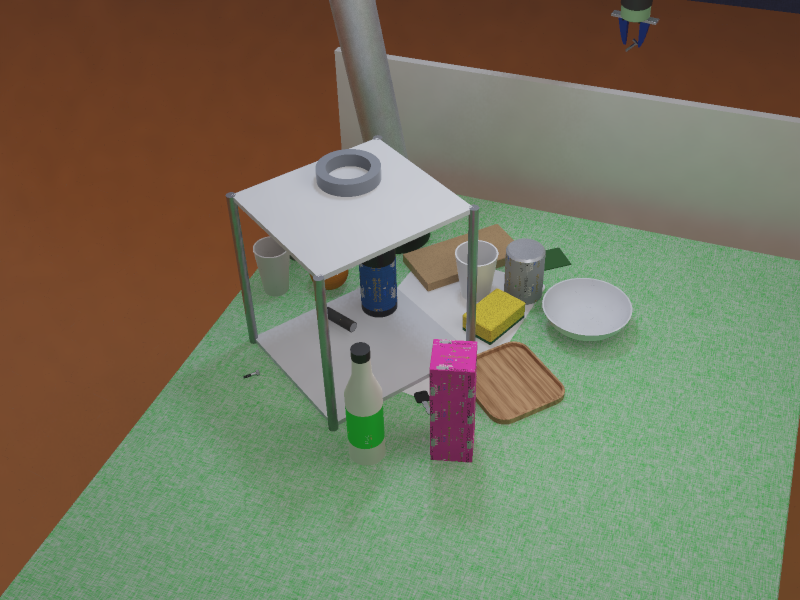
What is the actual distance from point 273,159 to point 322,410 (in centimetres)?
191.9

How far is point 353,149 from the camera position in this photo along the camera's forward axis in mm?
1730

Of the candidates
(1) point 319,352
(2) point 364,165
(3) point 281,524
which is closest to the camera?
(3) point 281,524

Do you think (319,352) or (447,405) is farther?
(319,352)

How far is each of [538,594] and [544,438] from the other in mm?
301

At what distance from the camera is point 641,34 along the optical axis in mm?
2067

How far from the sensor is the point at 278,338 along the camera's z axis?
1876mm

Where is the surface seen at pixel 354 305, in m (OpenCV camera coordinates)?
(-0.087, 0.011, 1.942)

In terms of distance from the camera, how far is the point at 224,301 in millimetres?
2924

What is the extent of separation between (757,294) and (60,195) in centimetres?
232.5

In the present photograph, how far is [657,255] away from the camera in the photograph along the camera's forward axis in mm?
2052

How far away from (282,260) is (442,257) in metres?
0.326

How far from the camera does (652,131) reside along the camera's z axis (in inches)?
80.70

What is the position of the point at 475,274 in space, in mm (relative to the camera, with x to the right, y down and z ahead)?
(127, -43, 1710)

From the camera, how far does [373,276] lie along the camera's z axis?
1.850 m

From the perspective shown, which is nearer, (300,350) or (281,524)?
(281,524)

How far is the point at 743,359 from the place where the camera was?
181.5cm
